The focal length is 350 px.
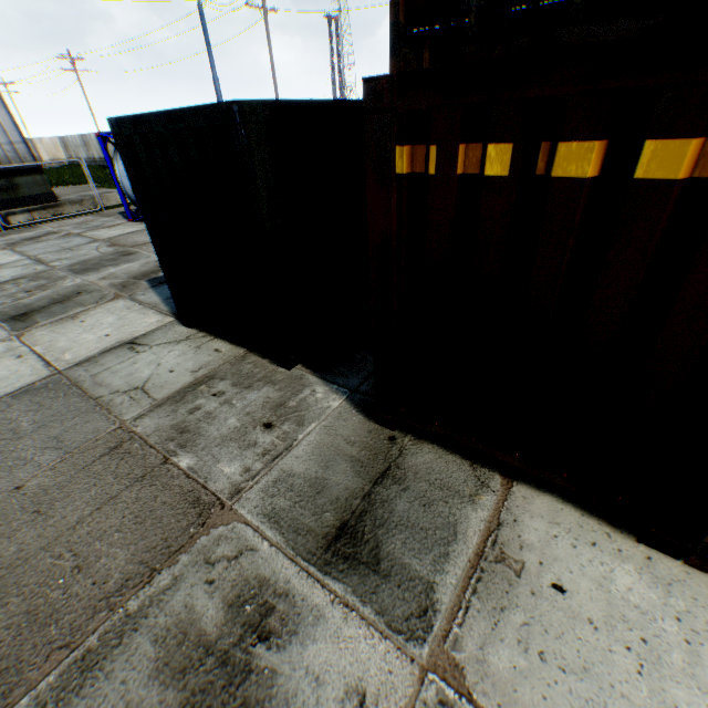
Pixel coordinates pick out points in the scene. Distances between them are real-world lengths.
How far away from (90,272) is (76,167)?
164 feet

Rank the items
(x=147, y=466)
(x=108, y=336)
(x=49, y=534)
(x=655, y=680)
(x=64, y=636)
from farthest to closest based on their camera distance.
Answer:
(x=108, y=336) > (x=147, y=466) > (x=49, y=534) > (x=64, y=636) > (x=655, y=680)

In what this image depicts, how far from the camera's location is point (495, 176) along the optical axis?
2092 millimetres

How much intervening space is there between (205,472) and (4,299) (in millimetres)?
7881

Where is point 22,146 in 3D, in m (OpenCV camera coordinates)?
(-14.49, -9.07, 15.48)

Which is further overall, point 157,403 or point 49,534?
point 157,403

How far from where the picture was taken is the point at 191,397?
176 inches

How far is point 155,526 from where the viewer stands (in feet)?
9.92

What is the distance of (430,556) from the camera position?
105 inches

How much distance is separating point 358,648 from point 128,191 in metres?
15.8

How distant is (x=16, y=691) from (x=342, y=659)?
6.55 ft

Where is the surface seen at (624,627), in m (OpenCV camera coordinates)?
(1.71, 1.74, 2.24)

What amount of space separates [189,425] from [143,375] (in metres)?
1.49

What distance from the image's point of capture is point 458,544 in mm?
2740

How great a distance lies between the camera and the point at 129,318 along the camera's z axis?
21.5 ft

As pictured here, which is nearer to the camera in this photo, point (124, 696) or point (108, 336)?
point (124, 696)

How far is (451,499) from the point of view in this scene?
3066mm

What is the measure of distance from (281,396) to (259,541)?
1.82 meters

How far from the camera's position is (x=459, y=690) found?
2045 mm

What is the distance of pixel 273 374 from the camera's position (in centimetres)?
478

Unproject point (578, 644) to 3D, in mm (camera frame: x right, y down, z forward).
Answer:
(1386, 1796, 2189)

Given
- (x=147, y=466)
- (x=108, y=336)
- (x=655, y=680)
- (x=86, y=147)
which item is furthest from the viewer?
(x=86, y=147)

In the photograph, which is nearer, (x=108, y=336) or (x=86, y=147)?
(x=108, y=336)
